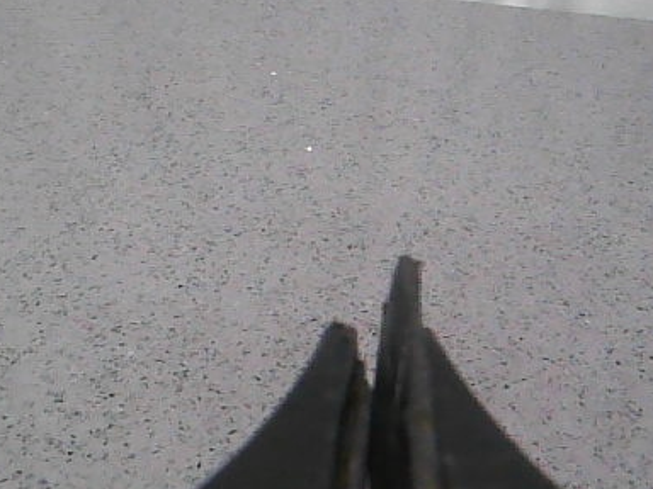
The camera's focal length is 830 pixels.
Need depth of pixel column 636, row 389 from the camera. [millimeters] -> The camera is 366 millimeters from pixel column 636, row 389.
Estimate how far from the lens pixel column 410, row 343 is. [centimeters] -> It's about 11.1 centimeters away.
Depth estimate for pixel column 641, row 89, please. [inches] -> About 23.7 inches from the camera.
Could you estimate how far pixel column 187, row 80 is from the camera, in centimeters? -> Somewhere near 58.0 centimeters.
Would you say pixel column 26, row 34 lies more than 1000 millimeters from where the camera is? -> No
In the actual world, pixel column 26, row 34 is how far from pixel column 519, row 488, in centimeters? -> That's roughly 62.0 centimeters.
